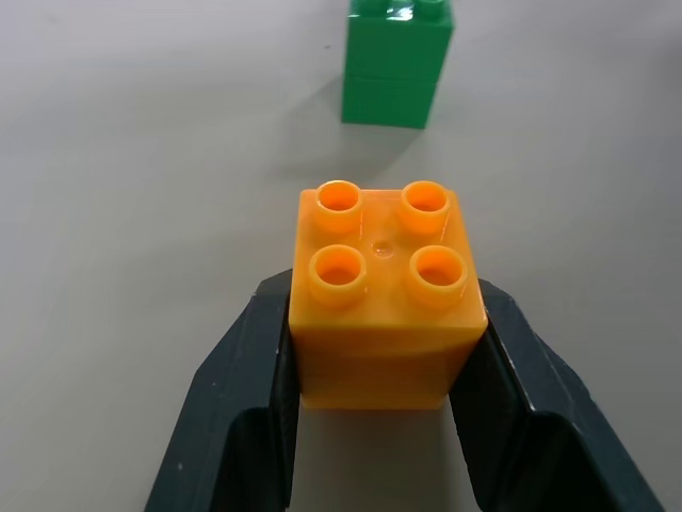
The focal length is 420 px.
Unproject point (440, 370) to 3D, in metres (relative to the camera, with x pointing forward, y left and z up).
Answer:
(0.079, -0.019, -0.021)

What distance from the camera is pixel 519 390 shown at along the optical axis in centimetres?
6.1

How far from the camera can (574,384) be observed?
62mm

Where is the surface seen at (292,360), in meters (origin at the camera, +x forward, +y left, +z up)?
(0.074, 0.009, -0.018)

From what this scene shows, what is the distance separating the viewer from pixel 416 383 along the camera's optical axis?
3.27 inches

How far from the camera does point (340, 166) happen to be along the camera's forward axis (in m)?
0.140

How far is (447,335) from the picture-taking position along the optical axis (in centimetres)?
6.9

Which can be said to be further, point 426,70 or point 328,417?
point 426,70

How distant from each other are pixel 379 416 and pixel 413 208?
0.040 metres

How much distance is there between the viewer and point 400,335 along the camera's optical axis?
6.9cm

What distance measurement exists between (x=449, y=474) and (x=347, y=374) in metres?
0.026

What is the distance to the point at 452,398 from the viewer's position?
8.3 centimetres

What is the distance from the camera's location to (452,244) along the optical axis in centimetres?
7.9

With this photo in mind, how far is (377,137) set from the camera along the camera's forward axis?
0.148m

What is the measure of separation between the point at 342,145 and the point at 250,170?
3.3 cm

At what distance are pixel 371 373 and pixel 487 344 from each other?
0.023m

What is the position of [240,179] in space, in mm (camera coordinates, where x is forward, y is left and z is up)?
(136, 33, 25)

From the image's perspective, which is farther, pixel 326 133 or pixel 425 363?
pixel 326 133

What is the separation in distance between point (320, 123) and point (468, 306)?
0.342 ft

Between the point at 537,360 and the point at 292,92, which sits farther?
the point at 292,92
